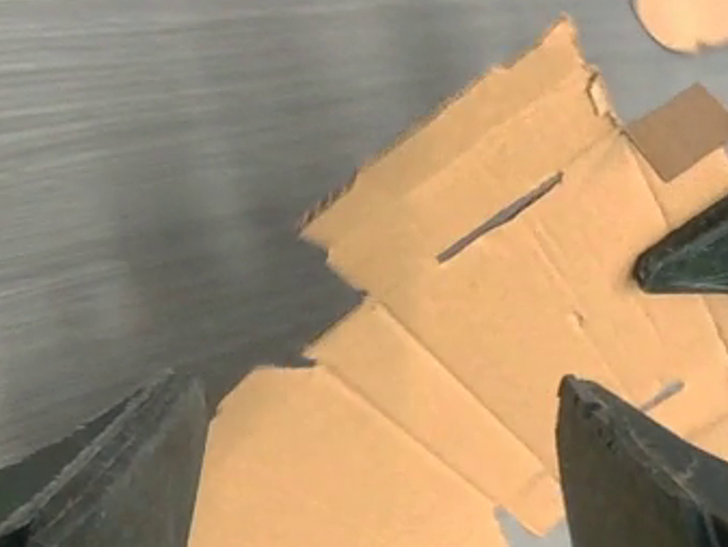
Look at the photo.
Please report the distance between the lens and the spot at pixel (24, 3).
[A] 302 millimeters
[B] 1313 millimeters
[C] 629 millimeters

A

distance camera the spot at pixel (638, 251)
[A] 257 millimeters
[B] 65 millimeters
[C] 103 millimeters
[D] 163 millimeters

A

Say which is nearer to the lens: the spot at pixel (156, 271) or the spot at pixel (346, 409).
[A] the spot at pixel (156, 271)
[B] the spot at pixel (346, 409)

B

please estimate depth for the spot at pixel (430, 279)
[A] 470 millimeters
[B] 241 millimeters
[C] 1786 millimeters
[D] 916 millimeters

B

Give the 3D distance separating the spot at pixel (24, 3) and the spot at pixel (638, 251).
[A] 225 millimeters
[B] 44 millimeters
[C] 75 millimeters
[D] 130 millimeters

A

